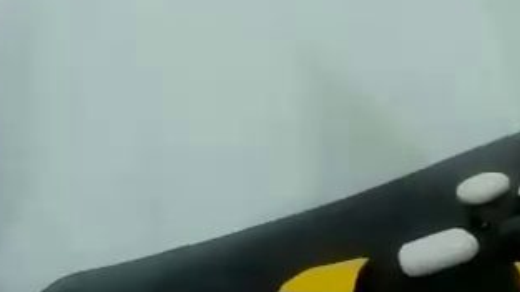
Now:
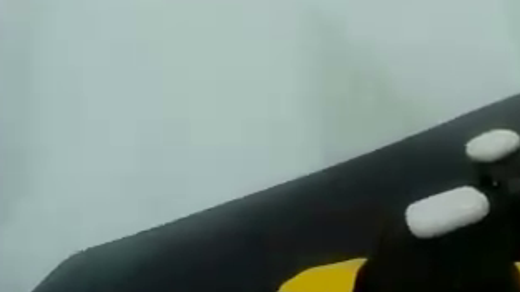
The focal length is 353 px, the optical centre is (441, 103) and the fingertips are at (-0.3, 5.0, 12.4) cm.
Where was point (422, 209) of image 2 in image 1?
[413, 249]
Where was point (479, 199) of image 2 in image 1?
[468, 240]
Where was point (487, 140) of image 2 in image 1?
[477, 182]
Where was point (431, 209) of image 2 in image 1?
[422, 250]
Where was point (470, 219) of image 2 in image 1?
[460, 259]
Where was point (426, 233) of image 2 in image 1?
[417, 271]
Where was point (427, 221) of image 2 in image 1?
[418, 260]
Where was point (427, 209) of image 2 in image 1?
[419, 250]
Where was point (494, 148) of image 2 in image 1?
[484, 190]
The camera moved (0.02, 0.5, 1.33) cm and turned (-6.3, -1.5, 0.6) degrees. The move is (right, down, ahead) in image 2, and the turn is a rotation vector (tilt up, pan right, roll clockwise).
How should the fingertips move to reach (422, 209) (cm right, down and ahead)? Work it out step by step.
Same point in image 1: (413, 249)
Lens distortion: small
With the camera's turn undone = (413, 249) rotated by (6.3, 1.5, -0.6) degrees = (424, 205)
Parallax in y = 205 − 209 = -4 px, too small to triangulate
Depth ≈ 23.8 cm
Right of the camera ≈ -1.3 cm
Down from the camera ≈ 7.4 cm
From the fingertips = (right, down, depth) − fingertips = (-1.3, 7.4, 23.8) − (-0.3, 5.0, 12.4) = (-1.0, 2.4, 11.4) cm
Would the fingertips close on that exact spot? no
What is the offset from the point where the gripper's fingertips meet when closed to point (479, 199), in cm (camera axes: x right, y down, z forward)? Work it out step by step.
Same point in image 1: (468, 240)
Lens distortion: small
With the camera's turn undone = (468, 240) rotated by (6.3, 1.5, -0.6) degrees = (477, 197)
Parallax in x = 477 − 479 = -2 px, too small to triangulate
Depth ≈ 23.9 cm
Right of the camera ≈ 2.6 cm
Down from the camera ≈ 6.7 cm
From the fingertips = (right, down, depth) − fingertips = (2.6, 6.7, 23.9) − (-0.3, 5.0, 12.4) = (2.9, 1.7, 11.5) cm
Would the fingertips close on that exact spot? no
